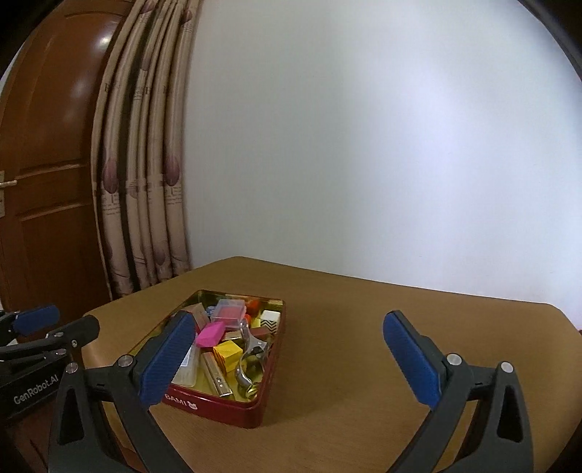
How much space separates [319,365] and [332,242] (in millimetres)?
357

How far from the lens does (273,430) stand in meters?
0.244

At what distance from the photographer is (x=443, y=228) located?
0.471 meters

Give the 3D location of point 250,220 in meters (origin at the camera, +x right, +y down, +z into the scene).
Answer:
(-0.134, -0.105, 0.766)

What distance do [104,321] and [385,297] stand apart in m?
0.766

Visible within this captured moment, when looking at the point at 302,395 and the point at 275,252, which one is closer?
the point at 302,395

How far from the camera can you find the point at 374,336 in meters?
0.456

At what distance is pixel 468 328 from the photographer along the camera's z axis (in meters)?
0.440

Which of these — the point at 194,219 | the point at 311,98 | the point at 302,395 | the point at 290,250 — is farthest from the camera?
the point at 194,219

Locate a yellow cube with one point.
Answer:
(227, 353)

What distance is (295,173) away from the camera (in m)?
0.639

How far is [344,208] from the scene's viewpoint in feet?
1.952

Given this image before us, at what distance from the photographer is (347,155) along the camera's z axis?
54.9cm

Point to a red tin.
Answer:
(218, 404)

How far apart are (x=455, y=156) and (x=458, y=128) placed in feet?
0.255

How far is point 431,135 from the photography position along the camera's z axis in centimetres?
42.8

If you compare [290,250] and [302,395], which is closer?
[302,395]

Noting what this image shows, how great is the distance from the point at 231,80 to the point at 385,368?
101.4cm

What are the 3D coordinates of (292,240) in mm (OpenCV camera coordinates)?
(10, -31, 703)
